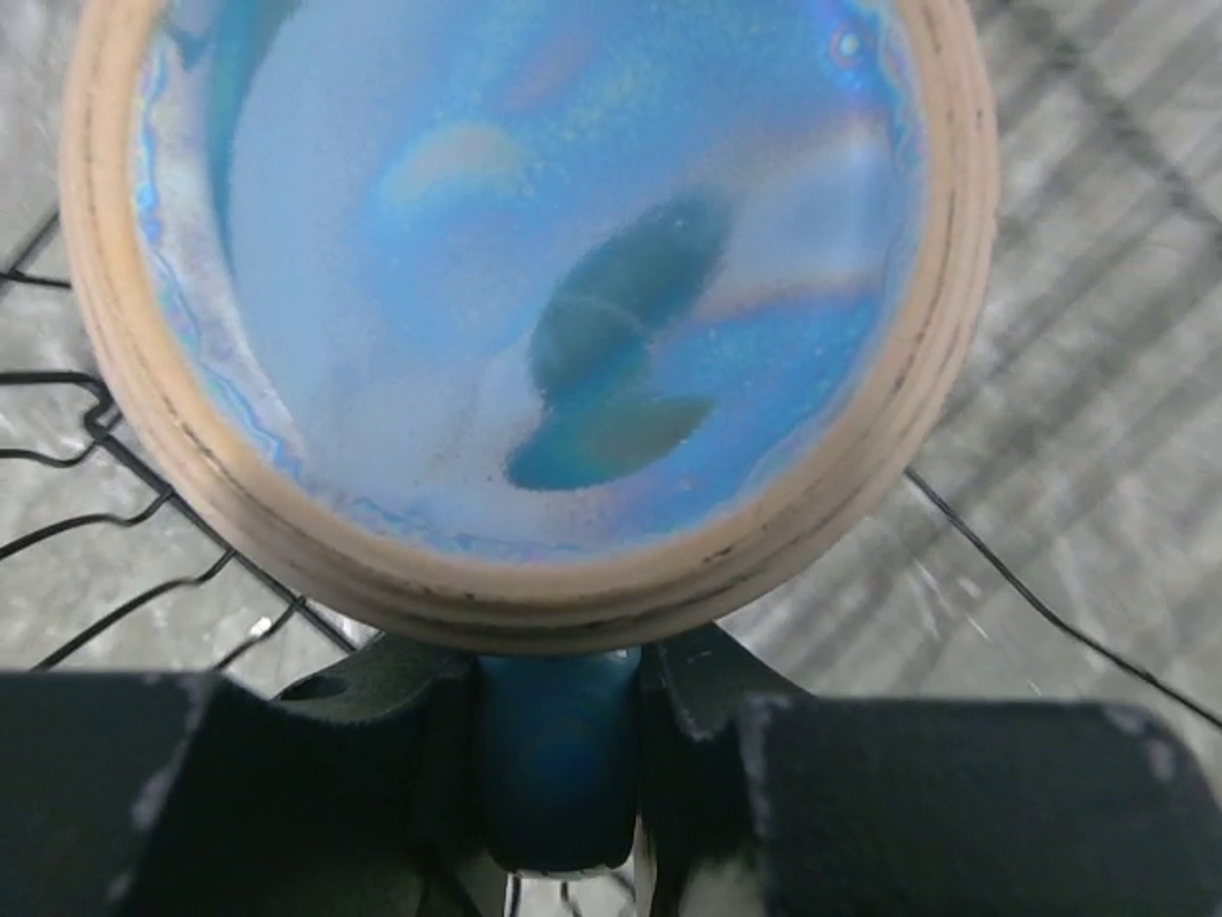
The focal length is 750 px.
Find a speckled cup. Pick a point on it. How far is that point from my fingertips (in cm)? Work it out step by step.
Where the fingertips would meet: pixel (578, 552), depth ≈ 14.9 cm
Speckled cup: pixel (531, 319), depth ≈ 7.0 cm
Ahead = object depth − fingertip depth = 7.0 − 14.9 = -7.9 cm
Right of the fingertips ≈ -0.1 cm
Down from the fingertips ≈ -3.1 cm
Straight-line distance = √(ahead² + right² + down²) = √((-7.9)² + (-0.1)² + (-3.1)²) = 8.5 cm
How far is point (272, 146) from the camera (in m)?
0.068
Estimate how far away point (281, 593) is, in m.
0.263
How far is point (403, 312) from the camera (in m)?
0.070
